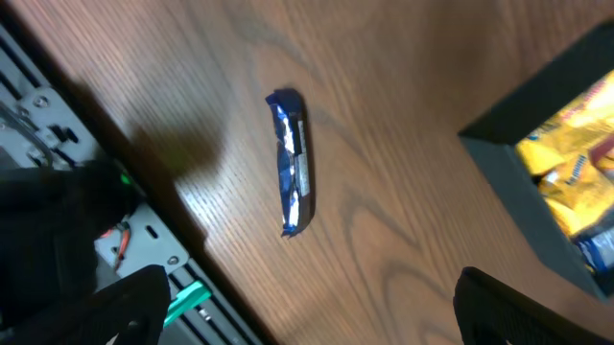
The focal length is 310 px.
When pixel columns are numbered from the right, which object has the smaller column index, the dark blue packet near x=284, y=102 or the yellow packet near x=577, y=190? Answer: the yellow packet
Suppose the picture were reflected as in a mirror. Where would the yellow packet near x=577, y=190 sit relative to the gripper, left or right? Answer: left
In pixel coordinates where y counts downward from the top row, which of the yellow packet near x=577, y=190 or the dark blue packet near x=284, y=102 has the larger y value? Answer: the yellow packet
